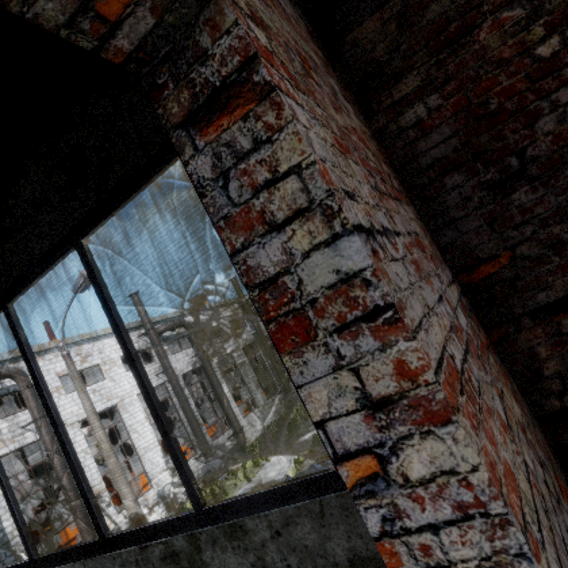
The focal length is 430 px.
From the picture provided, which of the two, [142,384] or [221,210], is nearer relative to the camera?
[221,210]

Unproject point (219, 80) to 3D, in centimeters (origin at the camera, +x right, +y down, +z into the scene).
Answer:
(-16, -50, 107)

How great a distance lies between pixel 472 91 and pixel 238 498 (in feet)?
8.33

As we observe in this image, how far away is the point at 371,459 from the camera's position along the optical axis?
1.01 metres

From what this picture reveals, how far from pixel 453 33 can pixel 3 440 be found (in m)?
21.7

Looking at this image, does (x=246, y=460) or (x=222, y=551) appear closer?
(x=222, y=551)

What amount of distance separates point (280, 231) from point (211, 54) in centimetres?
47

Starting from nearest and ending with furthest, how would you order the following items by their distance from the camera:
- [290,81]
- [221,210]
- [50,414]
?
[221,210], [290,81], [50,414]

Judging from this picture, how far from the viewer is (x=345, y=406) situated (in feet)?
3.35

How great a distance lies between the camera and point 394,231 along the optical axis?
1.50 meters

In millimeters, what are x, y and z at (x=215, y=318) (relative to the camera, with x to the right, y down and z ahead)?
(-5982, 3008, 36393)

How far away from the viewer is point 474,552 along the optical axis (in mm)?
941

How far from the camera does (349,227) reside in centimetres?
98

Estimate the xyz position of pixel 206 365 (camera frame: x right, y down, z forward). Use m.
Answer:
(-5.72, 5.95, 30.50)

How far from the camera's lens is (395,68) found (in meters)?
2.83

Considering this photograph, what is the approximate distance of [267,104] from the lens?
103 cm

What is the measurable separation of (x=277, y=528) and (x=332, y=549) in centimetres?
22

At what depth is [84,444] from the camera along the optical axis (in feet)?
68.0

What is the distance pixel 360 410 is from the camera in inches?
39.7

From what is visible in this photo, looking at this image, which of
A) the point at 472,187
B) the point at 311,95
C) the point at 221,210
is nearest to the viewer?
the point at 221,210

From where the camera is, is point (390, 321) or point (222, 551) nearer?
point (390, 321)

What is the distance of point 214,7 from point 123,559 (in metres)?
2.39

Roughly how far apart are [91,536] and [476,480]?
21695mm
